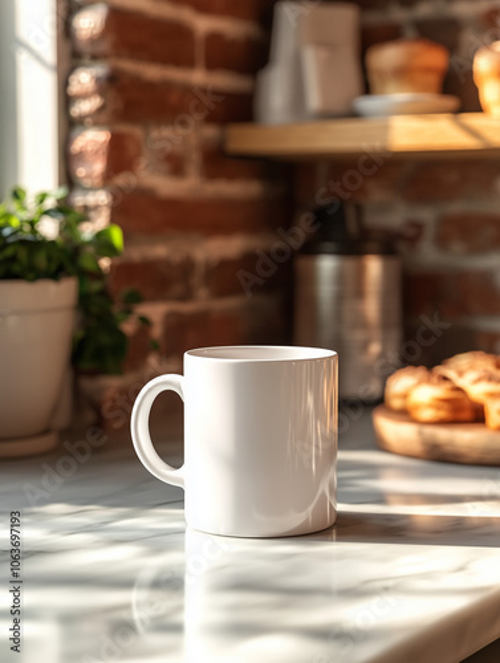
<question>How much distance lies between the metal canister seen at (350,302) and the spot at (81,74), point to point?</question>
<answer>Approx. 0.31 metres</answer>
<question>How much distance lies between the spot at (292,560) and the spot at (415,512), point to point?</question>
<answer>Approx. 0.13 metres</answer>
<question>Determine the additional camera distance of the spot at (81,74) over the spot at (292,560).</question>
<answer>Approx. 0.34 metres</answer>
<question>Which is at less depth: the metal canister or the spot at (415,512)?</question>
<answer>The spot at (415,512)</answer>
<question>From this vantage point, how far off is the spot at (84,348)?</question>
<answer>Approx. 1.35 metres</answer>
